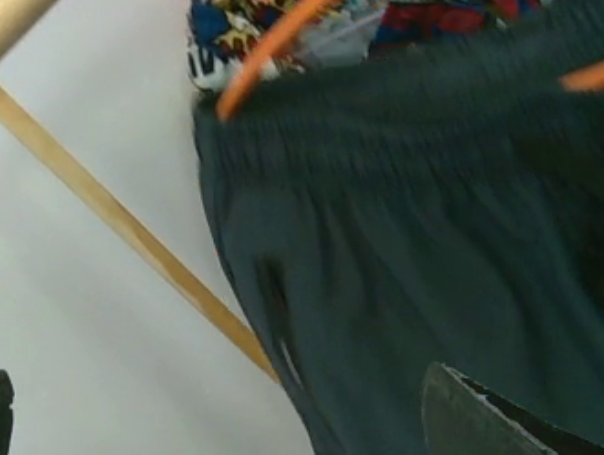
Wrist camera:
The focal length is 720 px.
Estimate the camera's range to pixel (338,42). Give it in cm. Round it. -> 57cm
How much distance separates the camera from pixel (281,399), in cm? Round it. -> 75cm
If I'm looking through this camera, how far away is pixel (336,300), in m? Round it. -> 0.36m
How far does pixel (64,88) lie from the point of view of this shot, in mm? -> 620mm
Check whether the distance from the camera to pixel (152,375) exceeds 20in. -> yes
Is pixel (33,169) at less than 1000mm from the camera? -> yes
